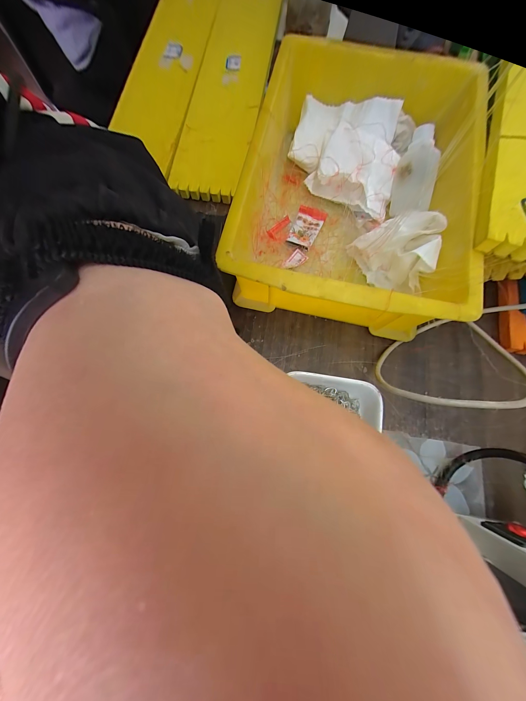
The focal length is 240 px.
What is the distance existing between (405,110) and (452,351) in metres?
0.242

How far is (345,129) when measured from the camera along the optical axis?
229 millimetres

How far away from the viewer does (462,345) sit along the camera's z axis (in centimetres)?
22.6

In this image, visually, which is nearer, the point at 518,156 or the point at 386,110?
the point at 518,156

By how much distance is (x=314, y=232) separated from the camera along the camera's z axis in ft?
0.799

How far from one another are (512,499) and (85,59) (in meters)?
0.992

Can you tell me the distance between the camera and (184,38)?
361 mm

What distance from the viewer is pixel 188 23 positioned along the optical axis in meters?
0.331

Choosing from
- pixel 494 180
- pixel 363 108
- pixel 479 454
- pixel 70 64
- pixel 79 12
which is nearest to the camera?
pixel 494 180

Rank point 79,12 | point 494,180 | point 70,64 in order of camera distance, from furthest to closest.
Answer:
point 70,64
point 79,12
point 494,180

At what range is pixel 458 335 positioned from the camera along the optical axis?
0.226 meters

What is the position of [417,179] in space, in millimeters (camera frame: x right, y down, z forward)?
(144, -160, 224)

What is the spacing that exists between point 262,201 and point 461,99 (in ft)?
0.646

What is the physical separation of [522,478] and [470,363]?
100 mm

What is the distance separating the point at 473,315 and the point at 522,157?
0.409 feet

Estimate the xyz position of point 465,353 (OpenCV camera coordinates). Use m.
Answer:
(0.191, 0.003, 0.226)

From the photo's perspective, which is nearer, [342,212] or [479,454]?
[479,454]

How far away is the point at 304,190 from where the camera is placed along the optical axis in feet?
0.837

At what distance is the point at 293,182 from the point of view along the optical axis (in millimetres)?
263

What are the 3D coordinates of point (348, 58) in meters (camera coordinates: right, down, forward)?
(0.073, -0.252, 0.207)

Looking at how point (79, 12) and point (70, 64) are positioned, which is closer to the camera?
point (79, 12)

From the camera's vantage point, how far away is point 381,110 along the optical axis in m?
0.233

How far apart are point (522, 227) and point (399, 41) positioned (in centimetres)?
23.9
